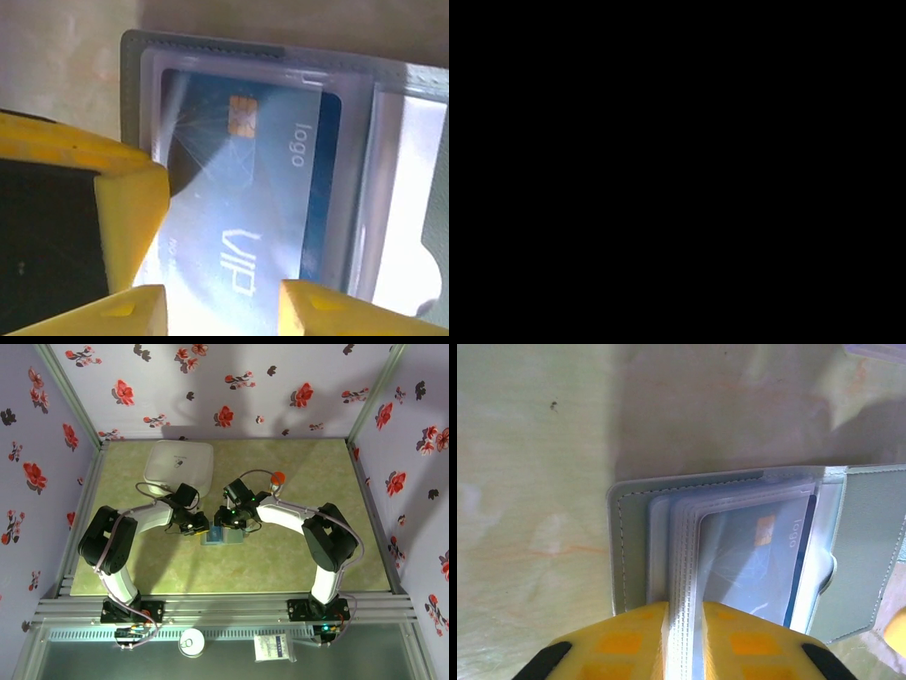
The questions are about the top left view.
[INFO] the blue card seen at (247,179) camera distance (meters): 0.136
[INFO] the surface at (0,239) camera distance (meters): 0.101
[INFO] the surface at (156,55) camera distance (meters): 0.140
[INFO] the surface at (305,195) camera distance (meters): 0.129
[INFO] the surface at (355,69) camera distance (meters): 0.116
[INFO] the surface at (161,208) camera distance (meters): 0.140
